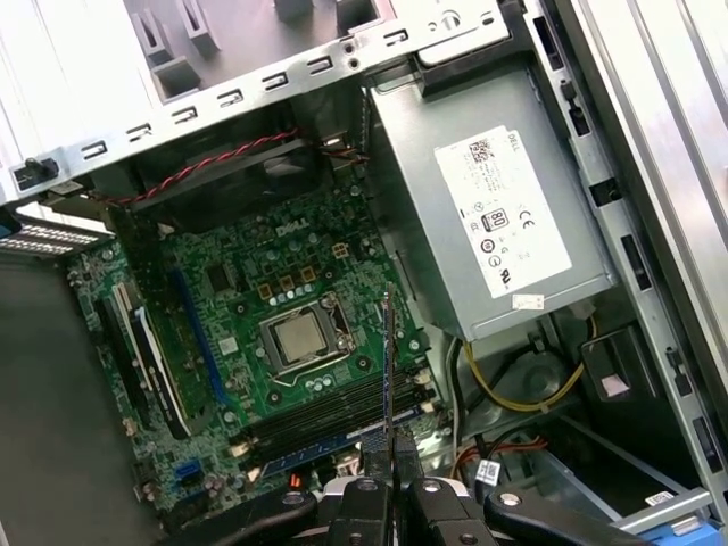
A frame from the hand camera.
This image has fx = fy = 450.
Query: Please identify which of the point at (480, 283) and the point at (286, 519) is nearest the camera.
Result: The point at (286, 519) is the nearer one.
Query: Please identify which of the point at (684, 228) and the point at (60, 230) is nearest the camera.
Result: The point at (684, 228) is the nearer one.
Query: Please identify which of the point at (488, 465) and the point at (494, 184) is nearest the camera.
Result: The point at (494, 184) is the nearer one.
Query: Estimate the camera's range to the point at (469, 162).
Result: The depth is 8.7 inches.
